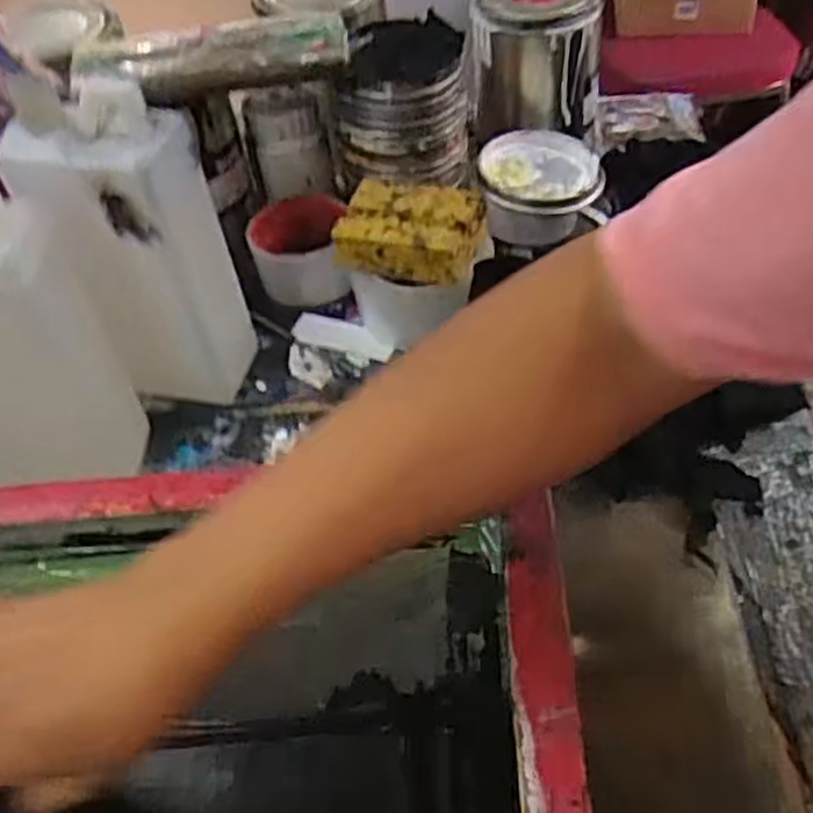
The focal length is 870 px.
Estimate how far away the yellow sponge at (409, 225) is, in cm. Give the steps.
Endpoints: (335, 225), (484, 241)
Real size ≈ 10.6 cm
Size in the image = √((484 - 335)² + (241 - 225)²) = 150 px
Distance from the camera = focal length · real size / size in the image = 870 · 10.6 / 150 = 61.5 cm
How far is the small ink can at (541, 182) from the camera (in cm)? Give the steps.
Endpoints: (479, 180), (605, 180)
Real size ≈ 10.3 cm
Size in the image = 605 - 479 = 126 px
Distance from the camera = focal length · real size / size in the image = 870 · 10.3 / 126 = 71.1 cm
